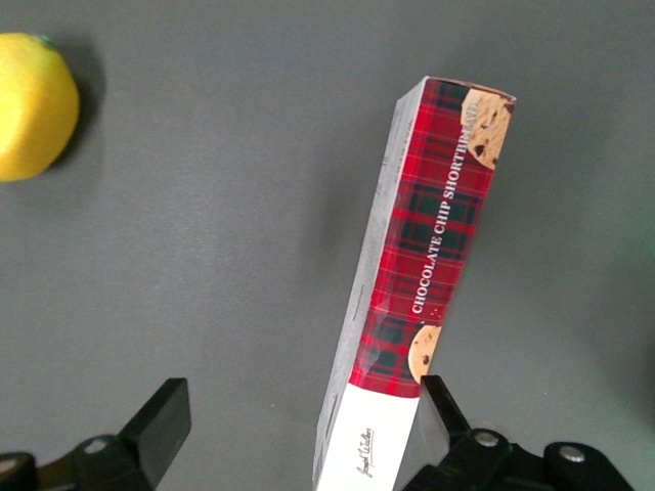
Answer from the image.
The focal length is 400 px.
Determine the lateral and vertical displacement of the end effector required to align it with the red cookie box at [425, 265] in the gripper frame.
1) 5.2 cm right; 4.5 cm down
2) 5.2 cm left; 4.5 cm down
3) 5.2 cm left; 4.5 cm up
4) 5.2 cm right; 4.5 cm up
4
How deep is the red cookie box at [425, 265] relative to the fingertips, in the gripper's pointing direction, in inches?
0.4 in
